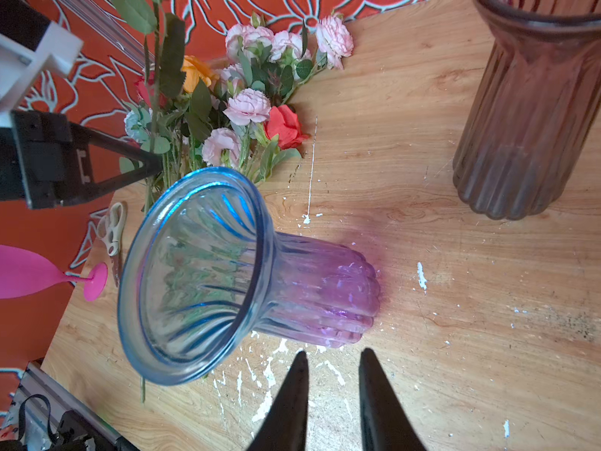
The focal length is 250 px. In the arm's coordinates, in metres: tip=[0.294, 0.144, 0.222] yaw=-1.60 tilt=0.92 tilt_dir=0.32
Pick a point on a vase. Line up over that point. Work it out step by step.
Vase: at (261, 270)
Spot straight below the gripper: (414, 342)
Gap right in the image ≈ -0.033 m
Gap up in the image ≈ 0.034 m
Image right, in the arm's axes = (cos(yaw), sin(yaw)) = (cos(-1.60), sin(-1.60)) = (-0.029, -1.000)
Image up, in the arm's axes = (-sin(yaw), cos(yaw)) = (1.000, -0.029)
Move = gap right · image right + gap up · image up = -0.033 · (-0.029, -1.000) + 0.034 · (1.000, -0.029) = (0.035, 0.032) m
Goal = tip + move = (0.294, 0.144) + (0.035, 0.032) = (0.329, 0.176) m
Length of the move = √(0.035² + 0.032²) = 0.047 m
Lined up to begin with (within 0.02 m)? 0.047 ≥ 0.02, so no
